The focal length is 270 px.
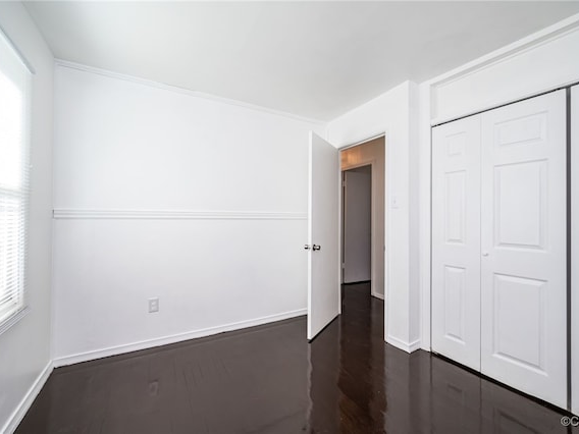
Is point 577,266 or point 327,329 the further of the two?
point 327,329

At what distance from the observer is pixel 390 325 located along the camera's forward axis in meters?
2.49

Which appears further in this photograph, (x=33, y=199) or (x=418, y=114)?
(x=418, y=114)

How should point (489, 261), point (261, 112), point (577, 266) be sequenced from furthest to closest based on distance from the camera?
1. point (261, 112)
2. point (489, 261)
3. point (577, 266)

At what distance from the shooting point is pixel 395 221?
2.46 metres

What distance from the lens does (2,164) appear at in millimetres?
1429

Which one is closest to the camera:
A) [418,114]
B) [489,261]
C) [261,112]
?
[489,261]

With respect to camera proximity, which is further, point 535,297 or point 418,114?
point 418,114

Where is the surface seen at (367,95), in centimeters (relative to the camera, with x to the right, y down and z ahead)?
(79, -122, 264)

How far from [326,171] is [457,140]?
49.7 inches

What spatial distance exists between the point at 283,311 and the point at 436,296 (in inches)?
64.4

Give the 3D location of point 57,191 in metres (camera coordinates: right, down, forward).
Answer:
(-1.81, -0.20, 2.15)

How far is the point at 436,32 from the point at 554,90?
32.9 inches

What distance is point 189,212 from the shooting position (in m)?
2.62

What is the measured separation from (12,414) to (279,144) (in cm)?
290

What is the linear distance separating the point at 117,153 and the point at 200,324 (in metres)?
1.74

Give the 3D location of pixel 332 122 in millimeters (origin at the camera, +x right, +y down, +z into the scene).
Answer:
(561, -1205, 3390)

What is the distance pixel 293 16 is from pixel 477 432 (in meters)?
2.62

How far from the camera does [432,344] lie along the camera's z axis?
91.0 inches

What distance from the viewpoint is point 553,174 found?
5.39ft

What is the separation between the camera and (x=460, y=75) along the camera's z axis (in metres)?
2.16

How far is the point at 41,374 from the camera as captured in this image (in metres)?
1.89

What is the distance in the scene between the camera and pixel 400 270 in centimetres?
240
